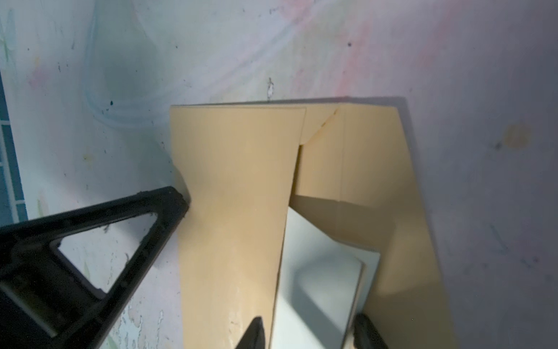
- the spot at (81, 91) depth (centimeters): 23.2
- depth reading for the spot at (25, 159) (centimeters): 38.7
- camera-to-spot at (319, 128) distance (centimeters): 9.3
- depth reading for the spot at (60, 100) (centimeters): 26.5
